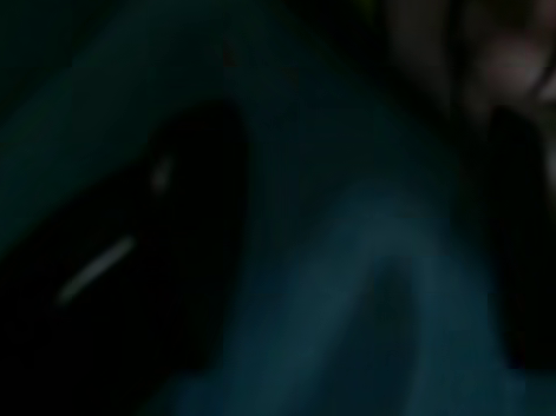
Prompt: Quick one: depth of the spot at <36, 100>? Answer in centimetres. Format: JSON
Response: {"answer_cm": 10.8}

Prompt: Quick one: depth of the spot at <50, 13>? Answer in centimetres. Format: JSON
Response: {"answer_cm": 10.5}

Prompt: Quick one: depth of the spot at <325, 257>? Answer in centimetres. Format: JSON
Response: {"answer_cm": 12.5}

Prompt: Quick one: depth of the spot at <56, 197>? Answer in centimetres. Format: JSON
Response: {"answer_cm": 11.2}

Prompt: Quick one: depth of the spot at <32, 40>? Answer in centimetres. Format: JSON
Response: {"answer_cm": 10.5}

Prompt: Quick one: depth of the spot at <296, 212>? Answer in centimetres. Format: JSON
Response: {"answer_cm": 12.1}

